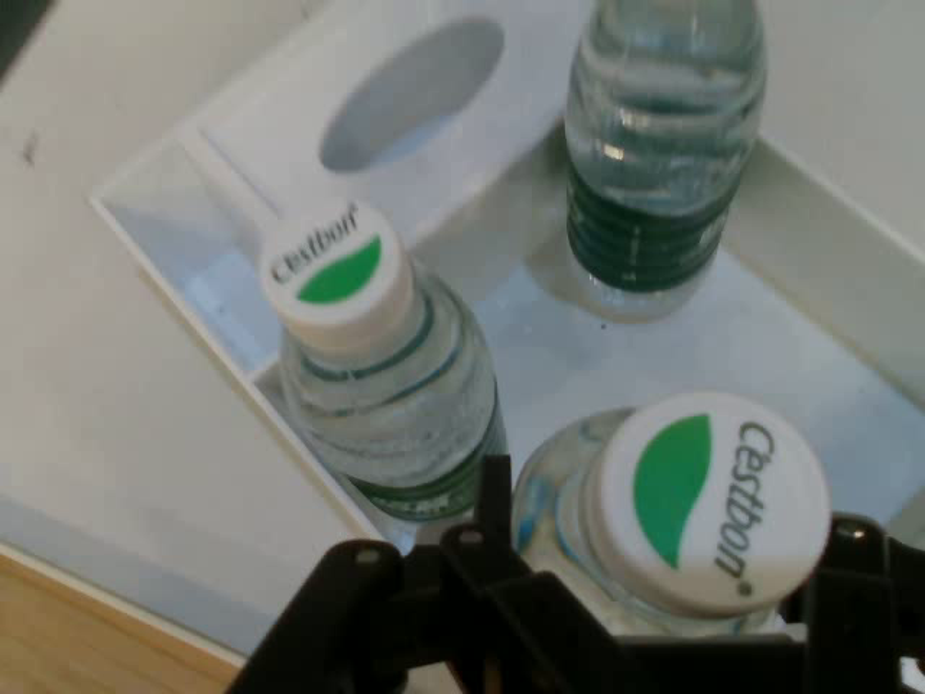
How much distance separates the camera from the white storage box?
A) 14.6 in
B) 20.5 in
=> A
